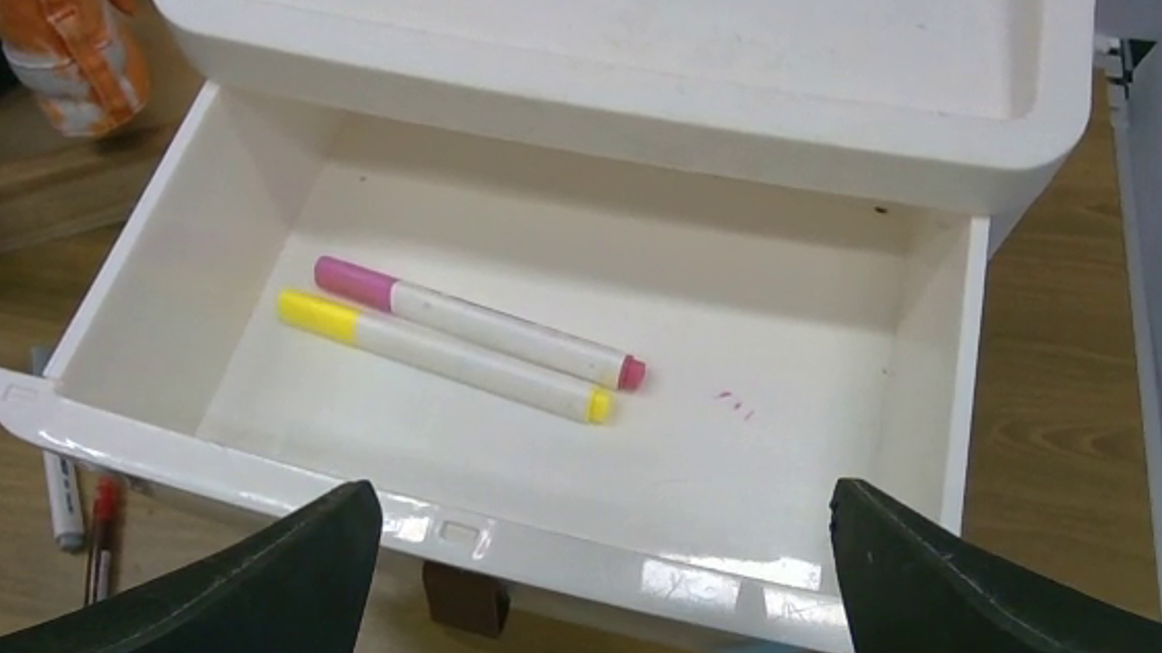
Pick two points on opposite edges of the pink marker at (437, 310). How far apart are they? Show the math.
Real size ≈ 12.4 cm
Opposite edges: (314, 269), (644, 379)
Apparent size = sqrt((644 - 314)^2 + (379 - 269)^2) = 348 px
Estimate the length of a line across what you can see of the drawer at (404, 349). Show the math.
Real size ≈ 23.9 cm
Opposite edges: (90, 295), (966, 446)
Apparent size = sqrt((966 - 90)^2 + (446 - 295)^2) = 889 px
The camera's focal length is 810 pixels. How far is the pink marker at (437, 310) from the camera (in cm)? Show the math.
Distance = focal length * real size / apparent size = 810 * 12.4 / 348 = 28.9 cm
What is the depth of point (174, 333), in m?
0.251
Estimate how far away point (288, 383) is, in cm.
27.9
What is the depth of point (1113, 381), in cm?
47.4
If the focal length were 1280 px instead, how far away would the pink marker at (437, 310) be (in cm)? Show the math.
Distance = focal length * real size / apparent size = 1280 * 12.4 / 348 = 45.6 cm
